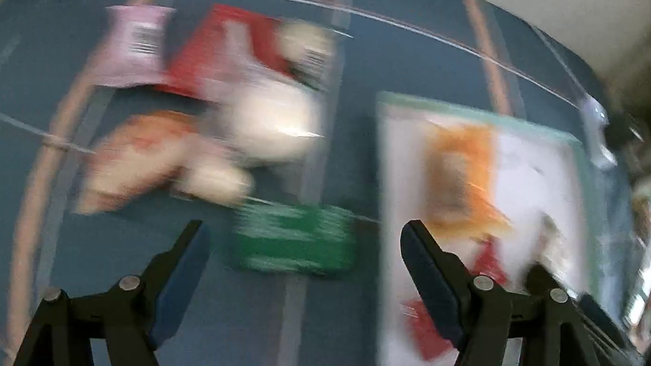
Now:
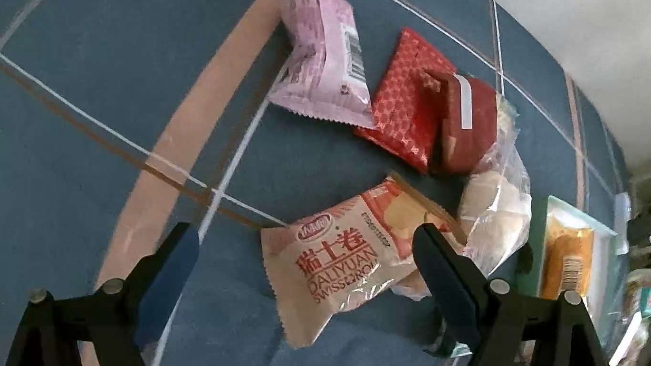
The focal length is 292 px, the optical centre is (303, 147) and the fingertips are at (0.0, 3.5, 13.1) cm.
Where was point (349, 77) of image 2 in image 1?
[135, 53]
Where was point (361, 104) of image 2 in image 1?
[148, 68]
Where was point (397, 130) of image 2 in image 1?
[186, 77]
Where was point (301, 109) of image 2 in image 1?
[114, 83]
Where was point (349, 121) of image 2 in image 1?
[143, 81]
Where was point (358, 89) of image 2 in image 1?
[145, 59]
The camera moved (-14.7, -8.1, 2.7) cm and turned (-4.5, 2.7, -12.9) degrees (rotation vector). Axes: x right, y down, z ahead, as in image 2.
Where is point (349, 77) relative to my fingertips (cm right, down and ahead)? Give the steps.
Same point in image 1: (135, 53)
Lens distortion: too large to triangulate
Depth ≈ 15.5 cm
Right of the camera = (x − centre x) × depth / focal length = (349 − 303) × 15.5 / 292 = 2.4 cm
Down from the camera = (y − centre y) × depth / focal length = (77 − 147) × 15.5 / 292 = -3.7 cm
From the fingertips = (right, down, depth) − fingertips = (2.4, -3.7, 15.5) − (0.0, 3.5, 13.1) = (2.4, -7.2, 2.4) cm
Between the fingers? no
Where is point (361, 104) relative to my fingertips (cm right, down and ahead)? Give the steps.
Same point in image 1: (148, 68)
Lens distortion: too large to triangulate
Depth ≈ 16.5 cm
Right of the camera = (x − centre x) × depth / focal length = (361 − 303) × 16.5 / 292 = 3.3 cm
Down from the camera = (y − centre y) × depth / focal length = (104 − 147) × 16.5 / 292 = -2.4 cm
From the fingertips = (right, down, depth) − fingertips = (3.3, -2.4, 16.5) − (0.0, 3.5, 13.1) = (3.3, -5.9, 3.4) cm
Between the fingers? no
